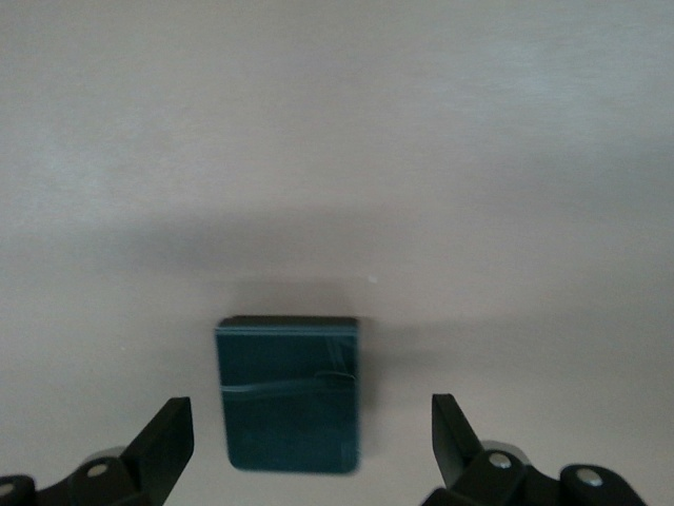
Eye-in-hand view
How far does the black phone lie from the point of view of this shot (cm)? 20.2 centimeters
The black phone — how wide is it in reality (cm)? 6.9 centimeters
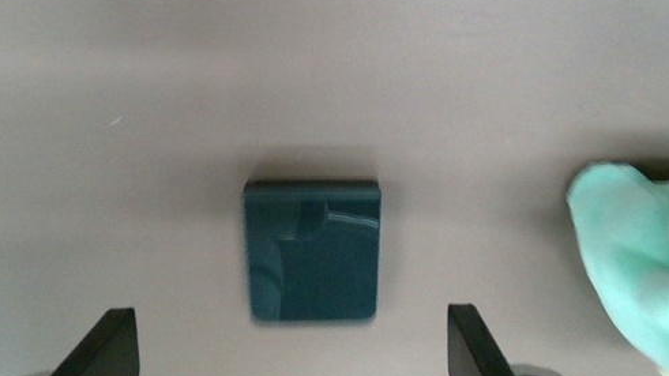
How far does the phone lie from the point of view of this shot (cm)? 27.7 centimeters
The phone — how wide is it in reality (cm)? 6.9 centimeters
